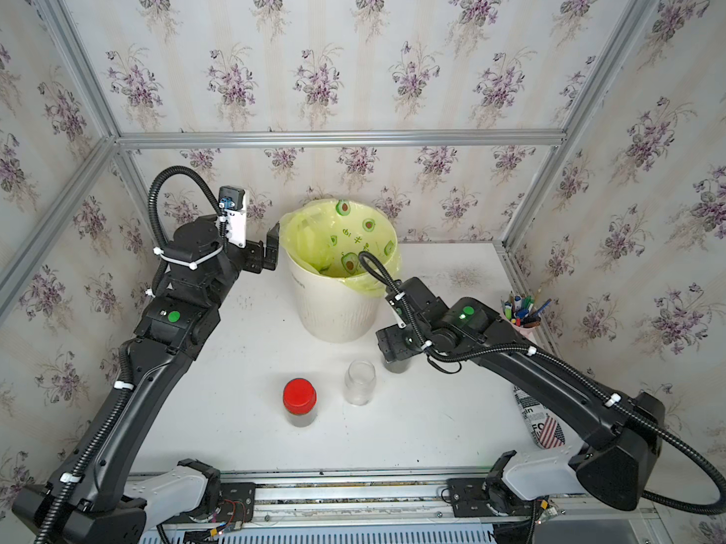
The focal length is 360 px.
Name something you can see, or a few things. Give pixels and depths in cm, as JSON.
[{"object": "middle glass tea jar", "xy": [358, 386], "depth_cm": 89.5}, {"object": "left red lid jar", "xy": [300, 395], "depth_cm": 77.2}]
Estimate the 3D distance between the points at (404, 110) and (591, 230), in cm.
57.5
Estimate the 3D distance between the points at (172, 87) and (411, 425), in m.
1.00
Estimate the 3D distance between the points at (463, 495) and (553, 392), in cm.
43.1
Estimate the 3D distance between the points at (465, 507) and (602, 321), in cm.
55.9
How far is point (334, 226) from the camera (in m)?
0.94
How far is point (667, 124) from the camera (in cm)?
72.5
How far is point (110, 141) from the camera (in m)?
0.92
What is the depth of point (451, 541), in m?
0.71
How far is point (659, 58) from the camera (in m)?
0.74
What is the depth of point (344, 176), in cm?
109.4
